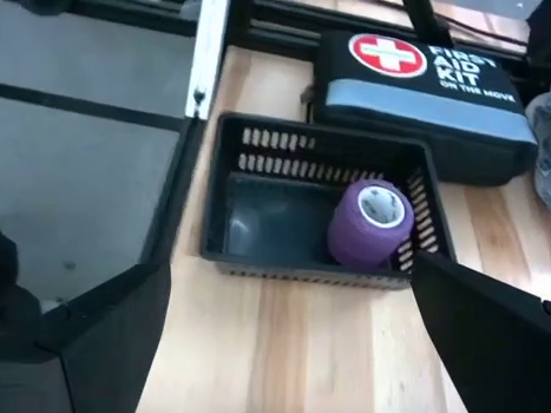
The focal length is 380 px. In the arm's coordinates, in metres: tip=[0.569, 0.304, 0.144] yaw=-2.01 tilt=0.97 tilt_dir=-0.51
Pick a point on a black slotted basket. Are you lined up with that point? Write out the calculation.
Black slotted basket: at (244, 224)
Spot straight below the gripper: (260, 379)
Offset right in the image ~ -0.014 m
Offset up in the image ~ 0.104 m
Image right, in the arm's axes = (cos(yaw), sin(yaw)) = (cos(-2.01), sin(-2.01)) = (-0.425, -0.905)
Image up, in the arm's axes = (-sin(yaw), cos(yaw)) = (0.905, -0.425)
Move = offset right * image right + offset up * image up = -0.014 * (-0.425, -0.905) + 0.104 * (0.905, -0.425) = (0.100, -0.032) m
Goal = tip + move = (0.569, 0.304) + (0.100, -0.032) = (0.669, 0.272) m
Distance to move = sqrt(0.100**2 + (-0.032)**2) = 0.105 m
Lined up (within 0.02 m)? 0.105 >= 0.02, so no
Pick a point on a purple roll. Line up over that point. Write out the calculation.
Purple roll: at (373, 221)
Spot straight below the gripper: (260, 379)
Offset right in the image ~ 0.064 m
Offset up in the image ~ 0.082 m
Image right, in the arm's axes = (cos(yaw), sin(yaw)) = (cos(-2.01), sin(-2.01)) = (-0.425, -0.905)
Image up, in the arm's axes = (-sin(yaw), cos(yaw)) = (0.905, -0.425)
Move = offset right * image right + offset up * image up = 0.064 * (-0.425, -0.905) + 0.082 * (0.905, -0.425) = (0.047, -0.093) m
Goal = tip + move = (0.569, 0.304) + (0.047, -0.093) = (0.616, 0.211) m
Distance to move = sqrt(0.047**2 + (-0.093)**2) = 0.104 m
Lined up already (within 0.02 m)? 0.104 >= 0.02, so no
